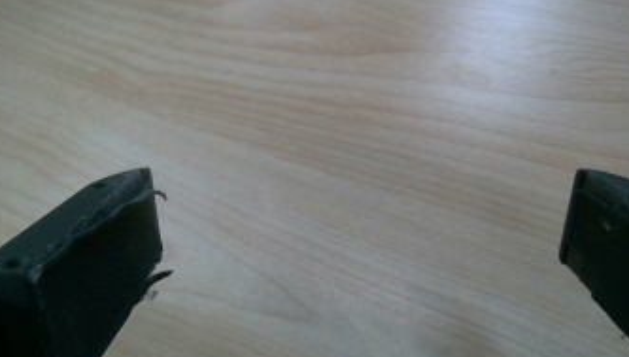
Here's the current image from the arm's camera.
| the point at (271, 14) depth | 19.9 centimetres |
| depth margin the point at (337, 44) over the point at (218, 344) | 7.1 centimetres |
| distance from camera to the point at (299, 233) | 13.3 centimetres |
